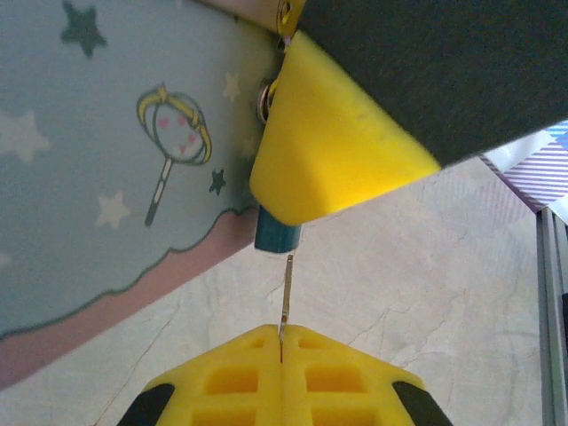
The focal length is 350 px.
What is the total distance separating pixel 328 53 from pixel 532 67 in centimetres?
3.0

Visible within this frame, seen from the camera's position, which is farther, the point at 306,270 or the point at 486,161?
the point at 486,161

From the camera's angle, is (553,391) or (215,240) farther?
(553,391)

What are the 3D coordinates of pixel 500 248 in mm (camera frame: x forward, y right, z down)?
(409, 262, 40)

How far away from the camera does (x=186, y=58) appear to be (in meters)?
0.062

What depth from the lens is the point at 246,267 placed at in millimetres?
213

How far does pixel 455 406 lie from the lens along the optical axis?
240 millimetres

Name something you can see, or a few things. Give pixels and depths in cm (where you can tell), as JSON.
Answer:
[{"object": "tin box", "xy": [89, 177], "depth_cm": 5.4}, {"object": "padlock", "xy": [277, 236], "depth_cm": 8.6}, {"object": "key", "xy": [285, 297]}]

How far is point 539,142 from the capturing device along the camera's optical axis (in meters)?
0.555

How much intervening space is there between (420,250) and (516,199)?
0.322m

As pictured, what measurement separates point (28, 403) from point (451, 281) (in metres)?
0.315

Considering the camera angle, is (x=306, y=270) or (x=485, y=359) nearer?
(x=306, y=270)

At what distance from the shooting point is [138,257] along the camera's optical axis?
6.8 centimetres

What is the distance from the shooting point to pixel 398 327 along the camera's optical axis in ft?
0.829

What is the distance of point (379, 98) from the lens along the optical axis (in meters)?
0.059

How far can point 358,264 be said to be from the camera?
0.266m

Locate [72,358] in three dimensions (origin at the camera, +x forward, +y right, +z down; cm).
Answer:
(14.4, -8.6, 6.1)

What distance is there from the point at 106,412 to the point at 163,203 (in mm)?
120
